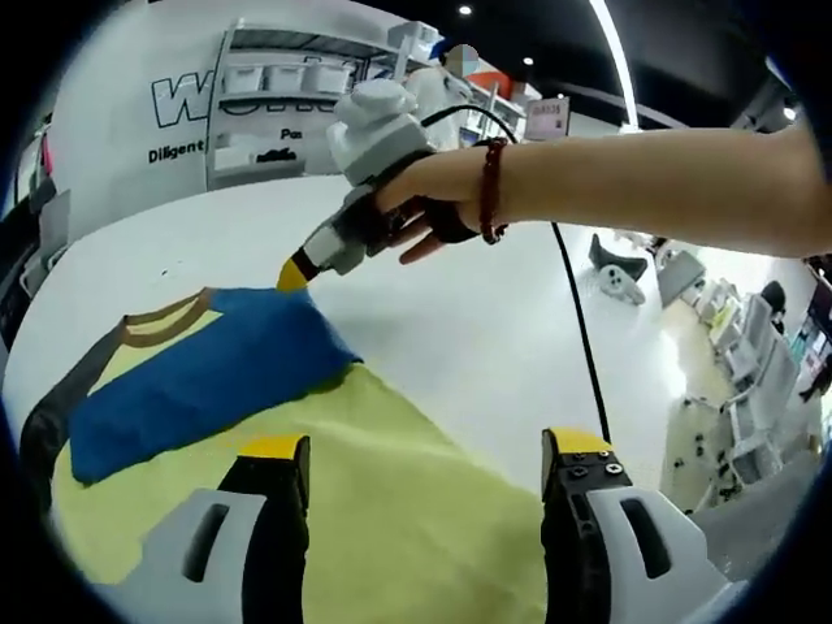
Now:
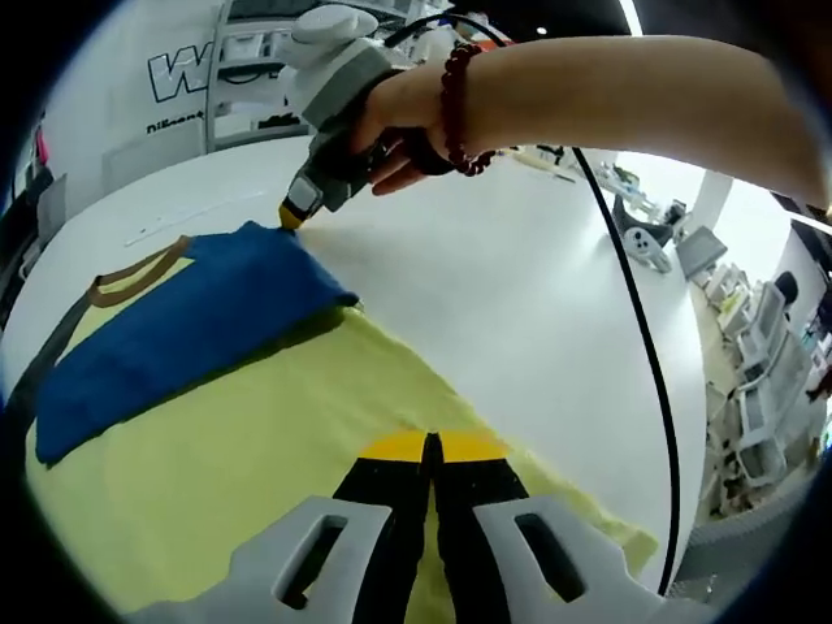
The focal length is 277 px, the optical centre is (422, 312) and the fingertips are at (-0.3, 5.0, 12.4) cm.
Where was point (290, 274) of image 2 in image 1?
[308, 334]
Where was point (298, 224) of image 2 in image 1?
[304, 281]
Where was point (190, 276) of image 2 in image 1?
[220, 329]
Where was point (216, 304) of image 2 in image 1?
[249, 357]
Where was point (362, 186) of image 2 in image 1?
[381, 249]
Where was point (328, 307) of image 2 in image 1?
[342, 364]
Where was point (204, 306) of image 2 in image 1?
[239, 357]
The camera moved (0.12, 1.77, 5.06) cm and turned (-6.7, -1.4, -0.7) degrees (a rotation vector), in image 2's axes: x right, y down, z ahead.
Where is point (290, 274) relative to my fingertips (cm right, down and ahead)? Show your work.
Same point in image 1: (308, 334)
Lens distortion: too large to triangulate
Estimated depth: about 18.2 cm
Right of the camera: about -9.5 cm
Down from the camera: about -2.7 cm
Offset = (right, down, depth) - fingertips = (-9.5, -2.7, 18.2) - (-0.3, 5.0, 12.4) = (-9.2, -7.7, 5.8) cm
Would the fingertips close on that exact spot? no
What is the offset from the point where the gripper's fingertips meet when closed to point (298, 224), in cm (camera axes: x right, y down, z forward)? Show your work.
Same point in image 1: (304, 281)
Lens distortion: too large to triangulate
Estimated depth: about 22.3 cm
Right of the camera: about -11.2 cm
Down from the camera: about -8.0 cm
Offset = (right, down, depth) - fingertips = (-11.2, -8.0, 22.3) - (-0.3, 5.0, 12.4) = (-10.9, -13.0, 9.9) cm
Would the fingertips close on that exact spot? no
